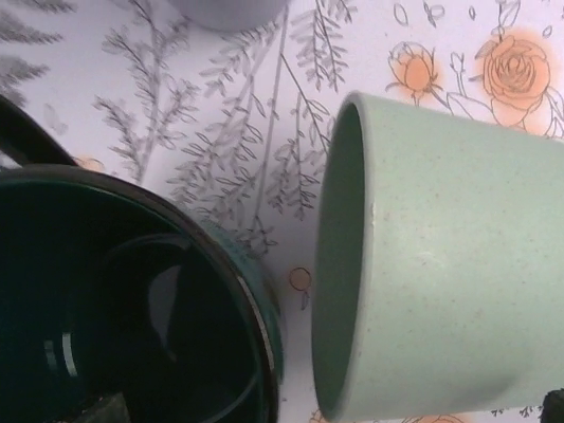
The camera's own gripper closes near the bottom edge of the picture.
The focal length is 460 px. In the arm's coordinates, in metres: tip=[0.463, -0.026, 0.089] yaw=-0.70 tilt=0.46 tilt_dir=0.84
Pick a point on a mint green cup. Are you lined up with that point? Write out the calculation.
Mint green cup: pixel (550, 287)
Going straight down, the gripper lands at: (333, 417)
Gap right in the picture ≈ 0.044 m
Gap up in the picture ≈ 0.027 m
Picture right, in the arm's axes = (cos(yaw), sin(yaw)) = (cos(-0.70), sin(-0.70)) = (0.765, -0.644)
Picture up, in the arm's axes = (-sin(yaw), cos(yaw)) = (0.644, 0.765)
Move = gap right × picture right + gap up × picture up = 0.044 × (0.765, -0.644) + 0.027 × (0.644, 0.765) = (0.051, -0.008) m
Target = tip + move = (0.463, -0.026) + (0.051, -0.008) = (0.514, -0.034) m
Distance to move = √(0.051² + (-0.008)²) = 0.052 m
Lined up (within 0.02 m)? 0.052 ≥ 0.02, so no
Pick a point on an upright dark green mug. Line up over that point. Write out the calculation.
Upright dark green mug: pixel (66, 337)
Going straight down, the gripper lands at: (333, 417)
Gap right in the picture ≈ -0.086 m
Gap up in the picture ≈ 0.010 m
Picture right, in the arm's axes = (cos(yaw), sin(yaw)) = (cos(-0.70), sin(-0.70)) = (0.765, -0.644)
Picture up, in the arm's axes = (-sin(yaw), cos(yaw)) = (0.644, 0.765)
Move = gap right × picture right + gap up × picture up = -0.086 × (0.765, -0.644) + 0.010 × (0.644, 0.765) = (-0.059, 0.063) m
Target = tip + move = (0.463, -0.026) + (-0.059, 0.063) = (0.404, 0.037) m
Distance to move = √((-0.059)² + 0.063²) = 0.086 m
Lined up before moving (within 0.02 m)? 0.086 ≥ 0.02, so no
